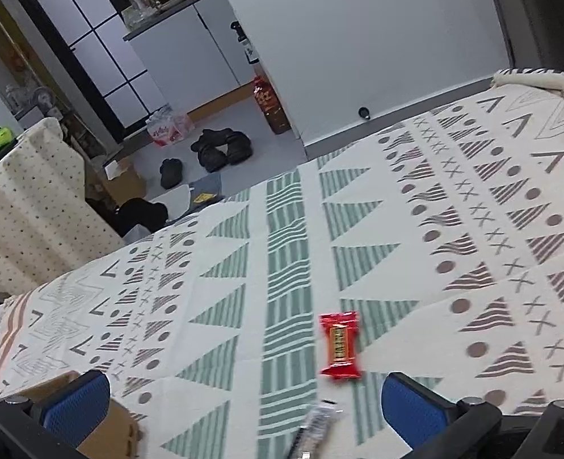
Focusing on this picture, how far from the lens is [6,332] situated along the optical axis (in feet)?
2.284

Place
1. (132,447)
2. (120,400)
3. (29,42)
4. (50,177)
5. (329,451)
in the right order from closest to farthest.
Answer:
(329,451) → (132,447) → (120,400) → (50,177) → (29,42)

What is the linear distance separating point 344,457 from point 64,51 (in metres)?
3.479

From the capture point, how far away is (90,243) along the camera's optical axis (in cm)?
99.3

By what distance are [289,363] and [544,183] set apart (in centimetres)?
31.9

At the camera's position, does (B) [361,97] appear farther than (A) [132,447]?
Yes

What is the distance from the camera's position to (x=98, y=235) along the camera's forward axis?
1013 mm

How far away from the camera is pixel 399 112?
60.49 inches

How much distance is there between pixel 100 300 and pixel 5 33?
317.2 centimetres

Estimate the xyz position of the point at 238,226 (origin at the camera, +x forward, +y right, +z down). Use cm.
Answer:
(59.8, -6.2, -0.4)

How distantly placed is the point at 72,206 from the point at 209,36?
6.185ft

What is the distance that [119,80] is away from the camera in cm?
304.3

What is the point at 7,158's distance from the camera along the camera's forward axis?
0.833 m

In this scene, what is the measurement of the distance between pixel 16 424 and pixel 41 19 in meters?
3.590

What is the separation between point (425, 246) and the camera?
40.2cm

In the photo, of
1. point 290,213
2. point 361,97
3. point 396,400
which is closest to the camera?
point 396,400

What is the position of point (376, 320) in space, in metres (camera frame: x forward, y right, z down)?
(0.364, 0.085, 0.079)

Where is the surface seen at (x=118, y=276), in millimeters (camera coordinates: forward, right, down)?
(663, -269, 75)

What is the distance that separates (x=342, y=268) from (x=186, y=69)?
2.493 meters

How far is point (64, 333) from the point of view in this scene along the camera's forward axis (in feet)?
1.978

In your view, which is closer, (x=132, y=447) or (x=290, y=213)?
(x=132, y=447)

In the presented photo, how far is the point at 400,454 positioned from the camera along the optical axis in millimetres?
256

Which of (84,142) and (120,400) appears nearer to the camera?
(120,400)
